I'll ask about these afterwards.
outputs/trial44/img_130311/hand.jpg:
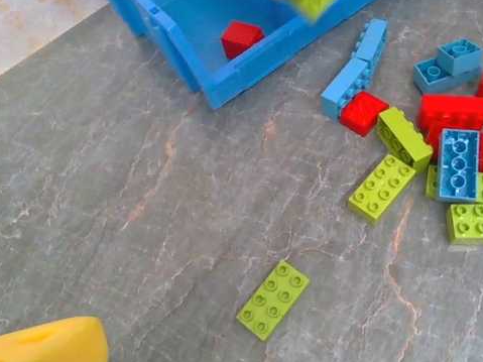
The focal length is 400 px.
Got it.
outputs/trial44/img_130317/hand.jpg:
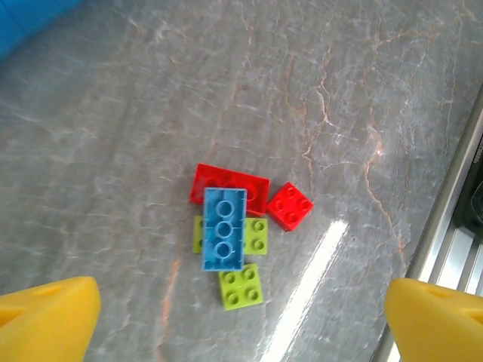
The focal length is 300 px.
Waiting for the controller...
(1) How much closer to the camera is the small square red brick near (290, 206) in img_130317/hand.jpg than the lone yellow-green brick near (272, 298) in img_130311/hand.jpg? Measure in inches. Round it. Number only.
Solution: 3
